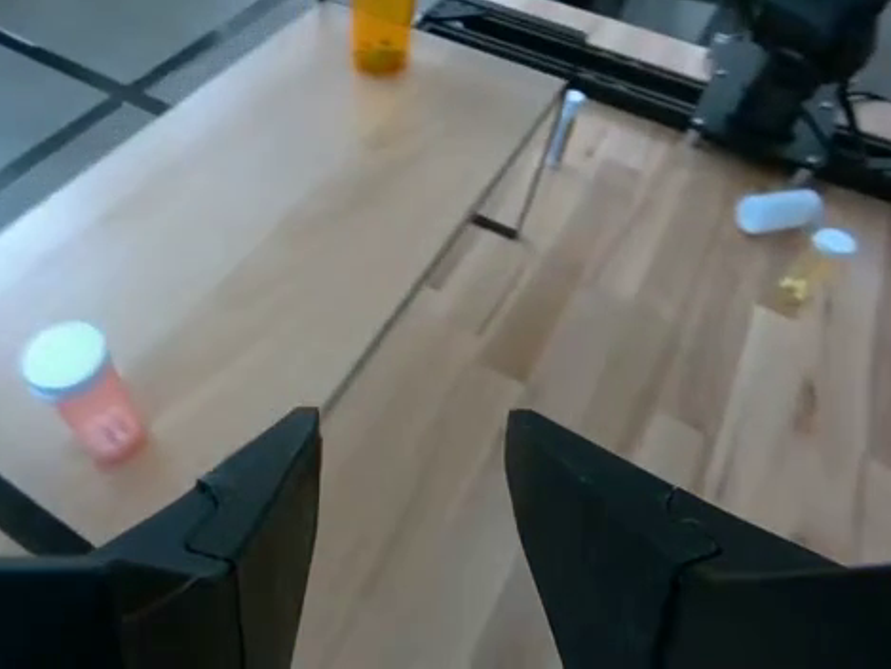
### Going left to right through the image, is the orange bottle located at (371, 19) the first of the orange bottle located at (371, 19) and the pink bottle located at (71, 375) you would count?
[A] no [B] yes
A

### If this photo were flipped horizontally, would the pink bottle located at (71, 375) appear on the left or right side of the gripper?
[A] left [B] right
B

